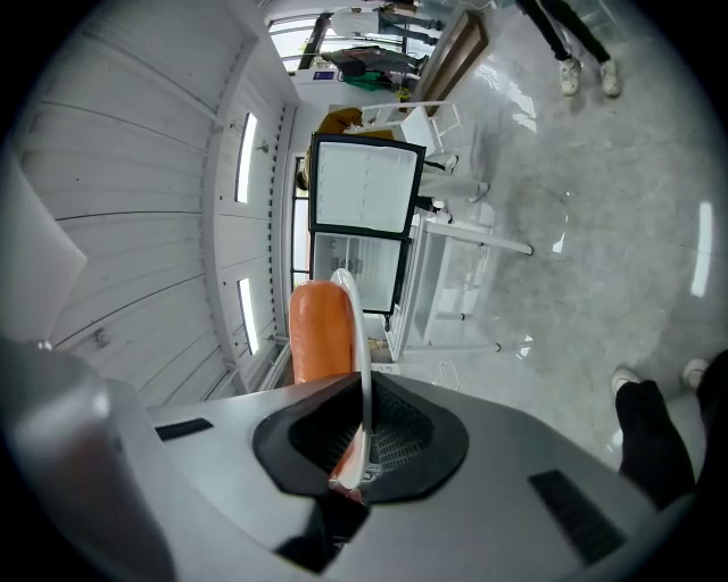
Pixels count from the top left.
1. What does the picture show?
A sideways fisheye view from a gripper holding a smooth orange object with a white rim beside it, in a bright white room with people, a black-framed cabinet, white furniture and a shiny grey floor.
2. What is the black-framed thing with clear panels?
It looks like a small glass-fronted display fridge or cabinet.
3. What depth does the camera see the spot at column 330, row 255 at in mm? Leave out the unit.
1029
4. How far away does the spot at column 414, row 266 sit from the point where this was shot in mm? Leave out the unit.
779
5. In terms of depth, which comes first from the camera: the orange food at column 320, row 329 or the spot at column 486, row 271?
orange food at column 320, row 329
6. If I drew a straight line from the spot at column 291, row 211 to the orange food at column 320, row 329, how long would it be in mm? Leave out the unit.
4104
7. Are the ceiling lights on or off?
They are on.
